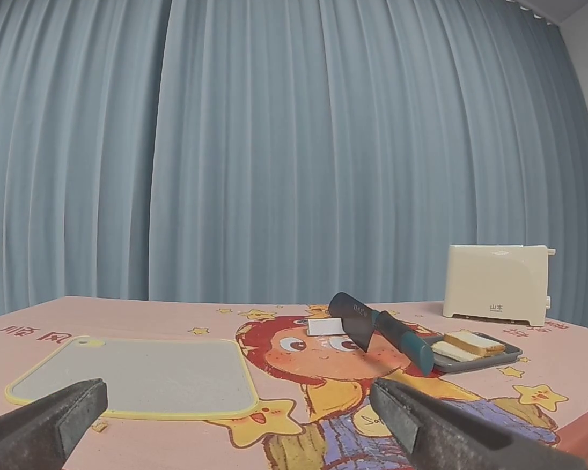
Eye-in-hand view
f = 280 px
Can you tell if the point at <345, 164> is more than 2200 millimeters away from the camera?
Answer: no
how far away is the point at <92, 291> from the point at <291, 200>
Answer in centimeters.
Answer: approximately 99.7 centimeters
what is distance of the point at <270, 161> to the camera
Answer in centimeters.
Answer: approximately 121.8 centimeters
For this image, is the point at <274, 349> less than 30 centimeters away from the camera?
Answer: no
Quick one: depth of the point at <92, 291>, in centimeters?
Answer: approximately 103.3 centimeters
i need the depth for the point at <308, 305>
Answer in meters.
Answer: approximately 0.701 meters
